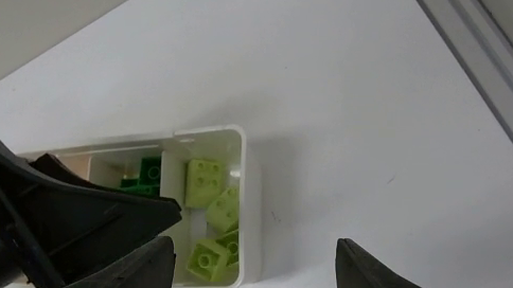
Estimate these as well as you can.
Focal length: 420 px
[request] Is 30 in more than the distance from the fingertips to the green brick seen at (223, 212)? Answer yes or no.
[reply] yes
